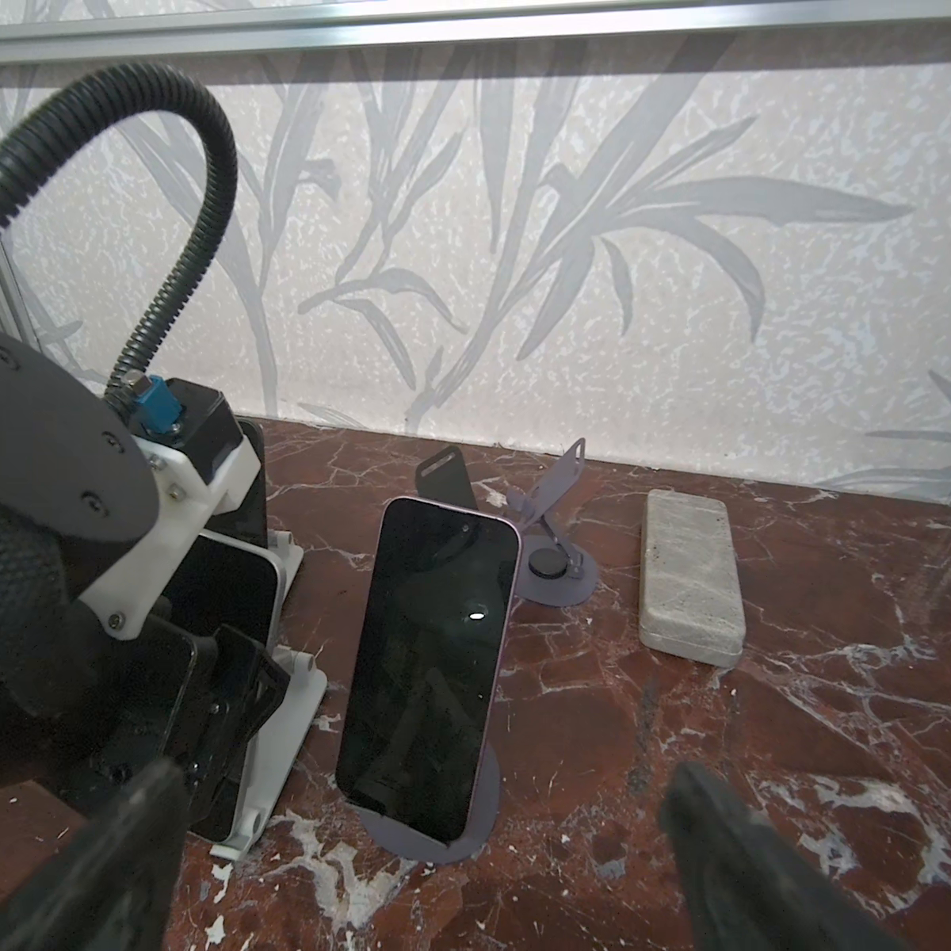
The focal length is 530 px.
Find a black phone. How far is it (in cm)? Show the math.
Location: (445, 556)
Edge pixels: (357, 656), (494, 682)
Size in pixels = sqrt((494 - 357)**2 + (682 - 656)**2) = 139 px
True size ~ 6.9 cm
Distance = focal length * true size / size in pixels = 530 * 6.9 / 139 = 26.3 cm
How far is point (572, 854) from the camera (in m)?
0.286
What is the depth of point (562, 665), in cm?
38.4
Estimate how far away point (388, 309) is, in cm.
64.1
